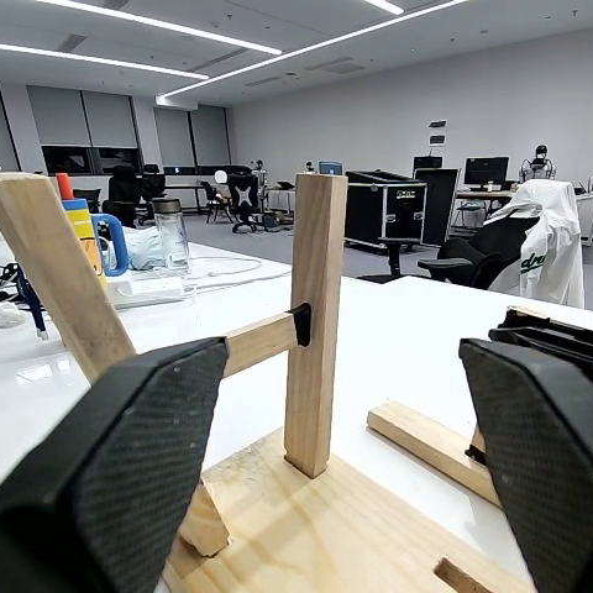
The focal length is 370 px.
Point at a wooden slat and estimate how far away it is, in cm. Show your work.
Position in the image: (321, 198)
Edge pixels: (305, 473), (322, 176)
Span in the image = sqrt((322 - 305)**2 + (473 - 176)**2) = 297 px
True span ~ 21.4 cm
Distance from the camera = focal length * true span / span in the image = 370 * 21.4 / 297 = 26.7 cm
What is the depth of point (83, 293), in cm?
15.4
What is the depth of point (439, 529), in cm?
23.8
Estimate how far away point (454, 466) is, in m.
0.30
